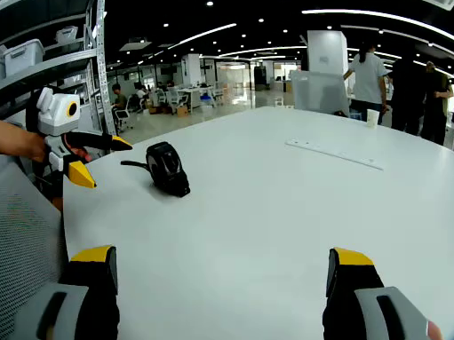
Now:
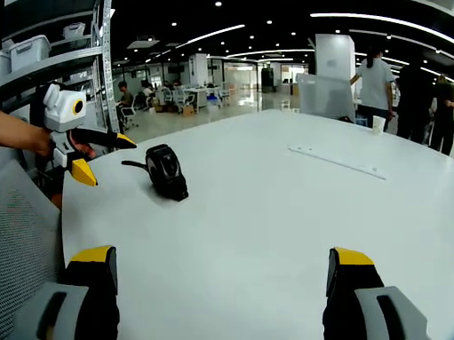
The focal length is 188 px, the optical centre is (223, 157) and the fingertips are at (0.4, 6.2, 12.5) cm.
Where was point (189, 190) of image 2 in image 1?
[190, 186]
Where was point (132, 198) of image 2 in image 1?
[133, 197]
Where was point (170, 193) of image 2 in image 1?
[171, 189]
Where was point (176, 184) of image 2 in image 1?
[177, 180]
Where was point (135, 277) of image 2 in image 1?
[136, 276]
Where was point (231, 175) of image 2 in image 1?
[231, 170]
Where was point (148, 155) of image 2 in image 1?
[149, 153]
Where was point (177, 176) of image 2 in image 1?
[178, 172]
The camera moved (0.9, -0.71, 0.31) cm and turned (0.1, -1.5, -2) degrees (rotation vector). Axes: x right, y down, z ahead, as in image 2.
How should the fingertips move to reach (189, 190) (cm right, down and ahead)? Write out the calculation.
In image 1: (190, 186)
Lens distortion: small
Corrected for the turn = (190, 186) rotated by (-0.1, 1.5, 2) degrees = (194, 185)
Shift in x = 194 - 189 = 5 px, too small to triangulate
Depth by eye: about 34.3 cm
Right of the camera = (x - centre x) * depth / focal length = (189 - 223) * 34.3 / 188 = -6.2 cm
Down from the camera = (y - centre y) * depth / focal length = (190 - 157) * 34.3 / 188 = 6.0 cm
Offset = (right, down, depth) - fingertips = (-6.2, 6.0, 34.3) - (0.4, 6.2, 12.5) = (-6.6, -0.2, 21.8) cm
Between the fingers? no
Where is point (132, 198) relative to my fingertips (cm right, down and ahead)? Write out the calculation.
In image 1: (133, 197)
Lens distortion: too large to triangulate
Depth by eye: about 32.3 cm
Right of the camera: about -17.1 cm
Down from the camera: about 7.9 cm
Offset = (right, down, depth) - fingertips = (-17.1, 7.9, 32.3) - (0.4, 6.2, 12.5) = (-17.5, 1.7, 19.8) cm
Between the fingers? no
